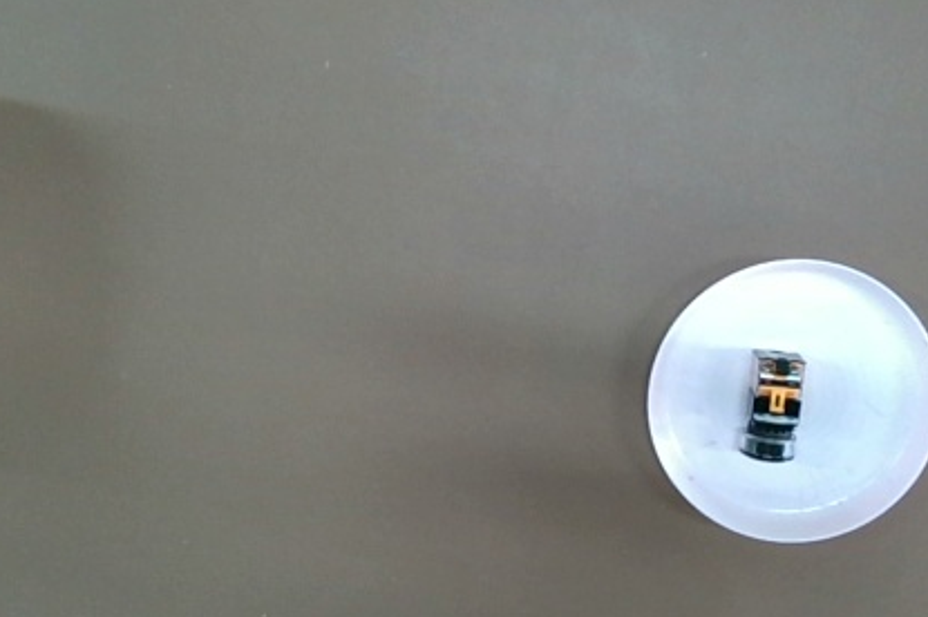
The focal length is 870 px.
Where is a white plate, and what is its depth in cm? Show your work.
Location: (870, 416)
Edge pixels: (796, 260), (796, 542)
Span in pixels = 542 - 260 = 282 px
Real span ≈ 18.4 cm
Distance from the camera = focal length × real span / span in pixels = 870 × 18.4 / 282 = 56.8 cm
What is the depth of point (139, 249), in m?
0.590
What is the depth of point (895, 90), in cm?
53.3
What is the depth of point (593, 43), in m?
0.543
